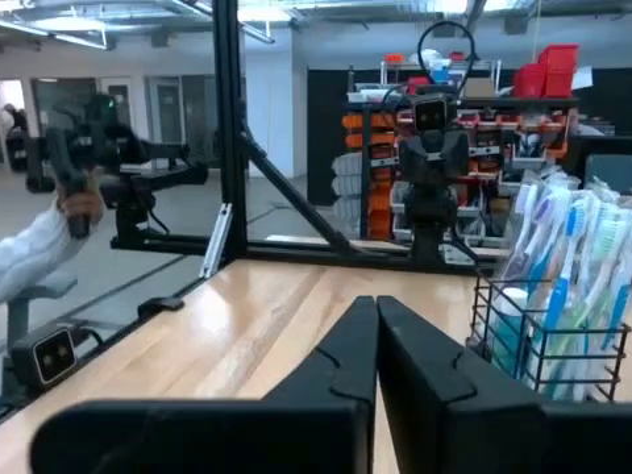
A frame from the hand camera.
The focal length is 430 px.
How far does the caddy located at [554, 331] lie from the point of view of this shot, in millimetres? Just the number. 318
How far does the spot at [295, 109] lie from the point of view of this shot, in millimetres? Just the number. 5066
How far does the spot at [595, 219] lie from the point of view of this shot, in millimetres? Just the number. 312
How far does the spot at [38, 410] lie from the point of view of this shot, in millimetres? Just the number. 396
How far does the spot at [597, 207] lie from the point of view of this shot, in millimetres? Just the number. 317
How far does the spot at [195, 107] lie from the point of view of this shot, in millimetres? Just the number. 4792
